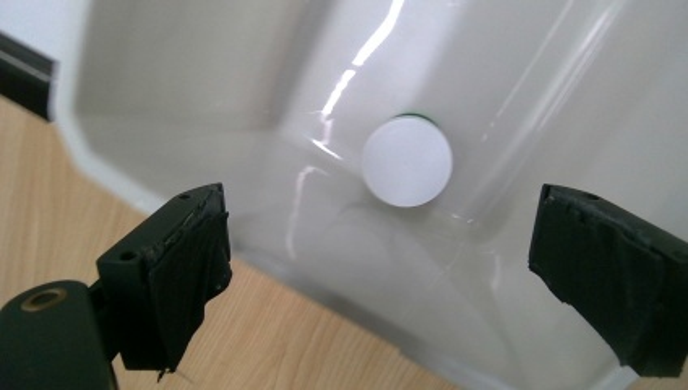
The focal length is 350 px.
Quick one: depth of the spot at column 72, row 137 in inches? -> From the viewpoint of this photo, the spot at column 72, row 137 is 4.1 inches away.
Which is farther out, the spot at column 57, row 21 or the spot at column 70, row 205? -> In this photo, of the spot at column 57, row 21 and the spot at column 70, row 205, the more distant one is the spot at column 70, row 205.
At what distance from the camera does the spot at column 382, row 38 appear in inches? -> Along the camera's viewing axis, the spot at column 382, row 38 is 7.8 inches out.
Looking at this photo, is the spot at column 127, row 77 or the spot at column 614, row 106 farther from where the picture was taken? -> Out of the spot at column 127, row 77 and the spot at column 614, row 106, the one further from the camera is the spot at column 614, row 106.
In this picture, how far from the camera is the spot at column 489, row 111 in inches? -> The depth of the spot at column 489, row 111 is 7.7 inches.
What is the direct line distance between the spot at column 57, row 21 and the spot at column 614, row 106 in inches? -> distance from the spot at column 57, row 21 to the spot at column 614, row 106 is roughly 12.8 inches
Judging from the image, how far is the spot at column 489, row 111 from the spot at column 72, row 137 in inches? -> The spot at column 489, row 111 and the spot at column 72, row 137 are 7.4 inches apart.
